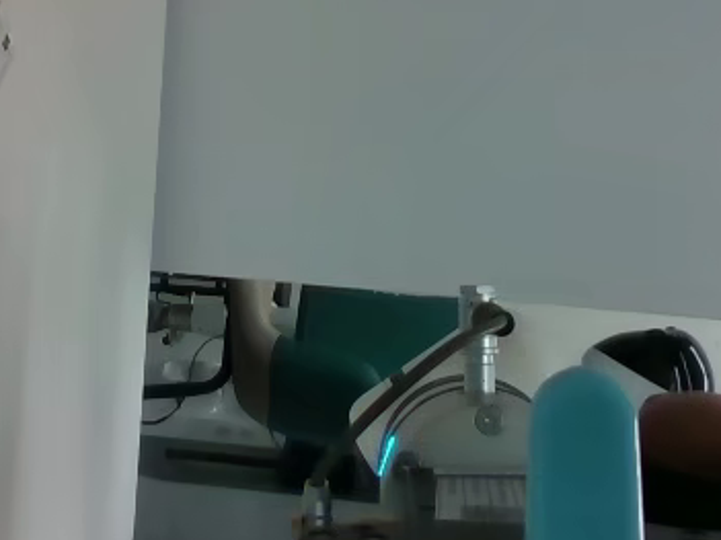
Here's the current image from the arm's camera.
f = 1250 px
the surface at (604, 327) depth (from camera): 239.3 centimetres
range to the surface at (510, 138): 82.5 centimetres
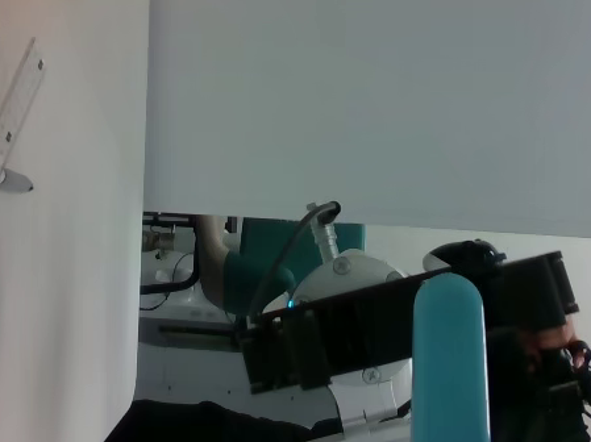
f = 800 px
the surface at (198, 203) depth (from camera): 84.6 centimetres
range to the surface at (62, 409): 59.7 centimetres
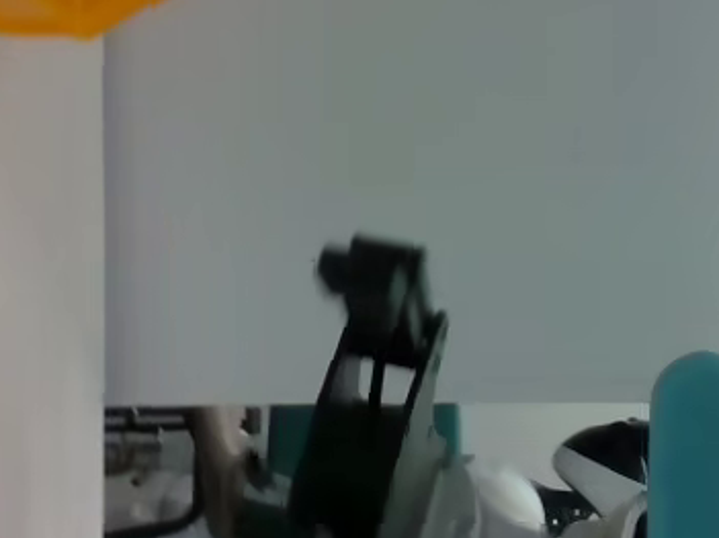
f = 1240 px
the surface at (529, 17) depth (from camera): 83.7 centimetres
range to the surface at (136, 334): 84.8 centimetres
